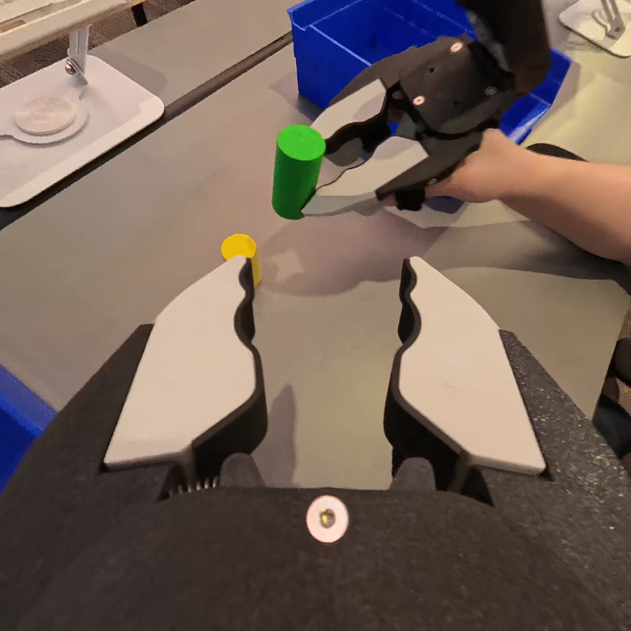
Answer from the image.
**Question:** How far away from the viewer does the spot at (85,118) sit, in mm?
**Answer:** I'd say 398 millimetres.

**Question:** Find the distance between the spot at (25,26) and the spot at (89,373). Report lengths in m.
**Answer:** Around 0.282 metres.

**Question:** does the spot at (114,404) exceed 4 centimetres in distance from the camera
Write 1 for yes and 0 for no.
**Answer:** 1

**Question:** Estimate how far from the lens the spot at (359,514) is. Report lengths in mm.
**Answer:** 53 millimetres from the camera.

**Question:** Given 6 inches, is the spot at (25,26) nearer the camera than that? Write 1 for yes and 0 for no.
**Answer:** 0

